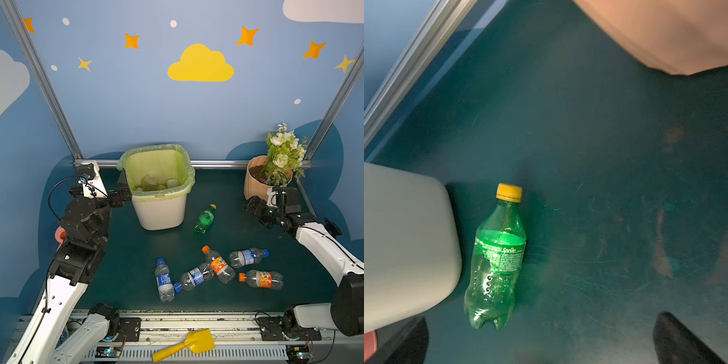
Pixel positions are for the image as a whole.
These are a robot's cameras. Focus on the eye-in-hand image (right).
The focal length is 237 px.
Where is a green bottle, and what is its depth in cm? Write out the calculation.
Pixel: (496, 262)
Opposite edges: (473, 252), (522, 262)
Size in pixels = √((522 - 473)² + (262 - 252)²) = 50 px
True size ≈ 5.9 cm
Distance = focal length × true size / size in pixels = 237 × 5.9 / 50 = 28.0 cm
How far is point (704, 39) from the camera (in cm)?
14.2
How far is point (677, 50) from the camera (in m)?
0.16
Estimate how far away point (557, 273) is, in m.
0.27
